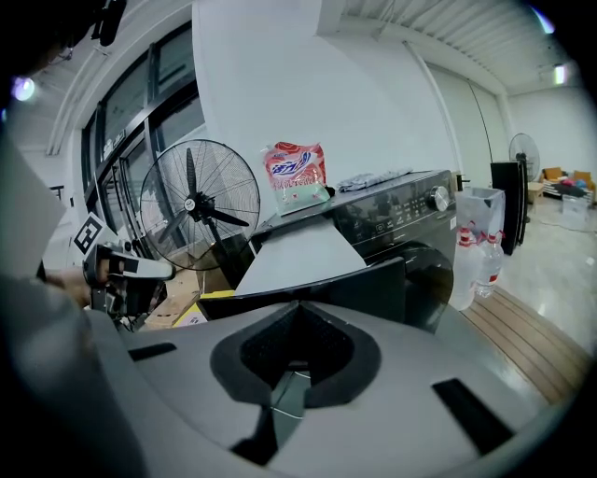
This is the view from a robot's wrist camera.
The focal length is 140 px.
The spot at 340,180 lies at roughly 39.3 inches from the camera.
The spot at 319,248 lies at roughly 9.0 inches from the camera.
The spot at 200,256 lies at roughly 42.8 inches from the camera.
